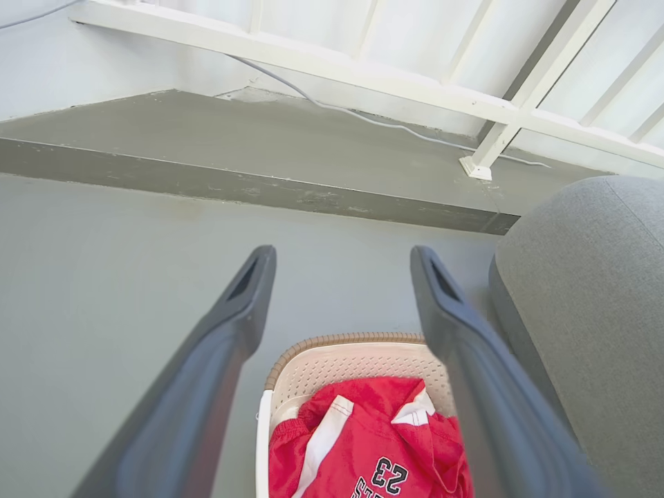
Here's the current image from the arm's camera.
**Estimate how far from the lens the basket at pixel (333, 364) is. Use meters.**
0.433

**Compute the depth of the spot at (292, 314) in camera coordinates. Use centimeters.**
55.6

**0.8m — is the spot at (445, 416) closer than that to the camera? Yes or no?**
yes

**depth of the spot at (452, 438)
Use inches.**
16.6

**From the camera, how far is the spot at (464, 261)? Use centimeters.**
75.7

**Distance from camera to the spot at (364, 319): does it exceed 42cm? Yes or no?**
yes

